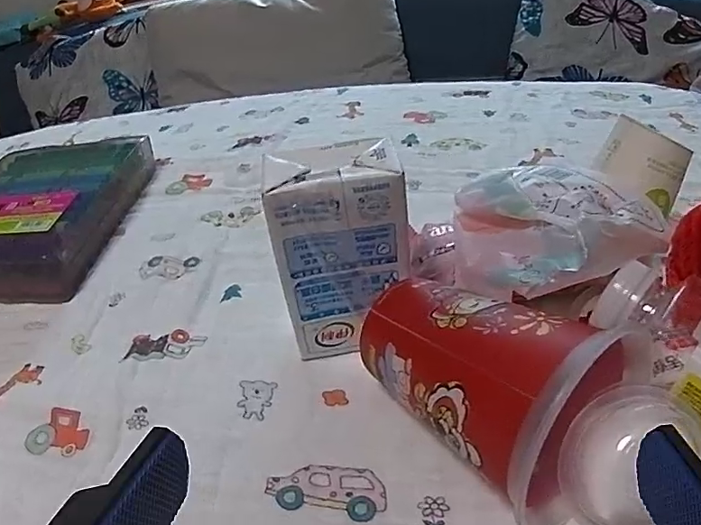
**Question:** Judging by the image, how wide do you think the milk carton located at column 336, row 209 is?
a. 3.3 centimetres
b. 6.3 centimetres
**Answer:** b.

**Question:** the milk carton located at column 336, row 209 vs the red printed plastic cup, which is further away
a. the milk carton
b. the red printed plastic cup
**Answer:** a.

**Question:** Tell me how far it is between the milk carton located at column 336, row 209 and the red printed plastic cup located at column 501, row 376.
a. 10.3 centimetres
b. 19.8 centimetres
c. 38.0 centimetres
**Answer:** a.

